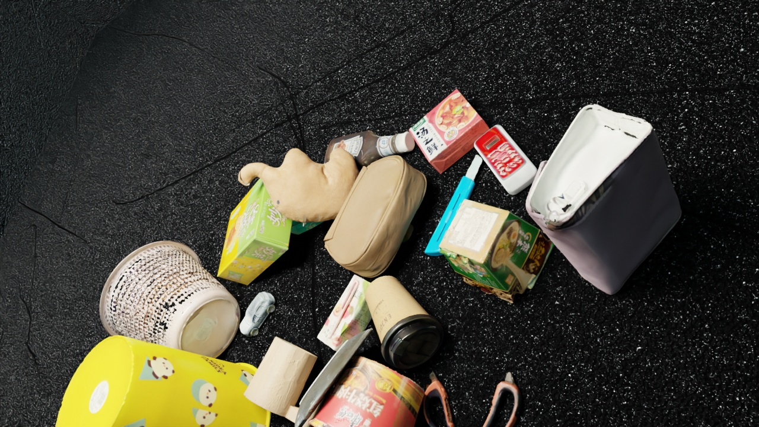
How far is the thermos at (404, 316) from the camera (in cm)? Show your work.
Edge pixels: (365, 290), (431, 357)
True span across the view ≈ 13.7 cm
Span in pixels = √((431 − 365)² + (357 − 290)²) = 94 px
Focal length ≈ 540 px
Distance from the camera = focal length × true span / span in pixels = 540 × 13.7 / 94 = 78.7 cm
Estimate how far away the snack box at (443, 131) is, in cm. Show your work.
Edge pixels: (422, 153), (475, 109)
True span across the view ≈ 12.0 cm
Span in pixels = √((475 − 422)² + (153 − 109)²) = 69 px
Distance from the camera = focal length × true span / span in pixels = 540 × 12.0 / 69 = 93.9 cm
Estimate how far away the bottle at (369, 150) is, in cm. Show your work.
Edge pixels: (327, 148), (414, 148)
True span across the view ≈ 17.0 cm
Span in pixels = 414 − 327 = 87 px
Distance from the camera = focal length × true span / span in pixels = 540 × 17.0 / 87 = 105.5 cm
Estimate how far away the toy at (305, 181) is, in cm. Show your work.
Edge pixels: (238, 175), (358, 174)
True span across the view ≈ 22.0 cm
Span in pixels = √((358 − 238)² + (175 − 174)²) = 120 px
Distance from the camera = focal length × true span / span in pixels = 540 × 22.0 / 120 = 99.0 cm
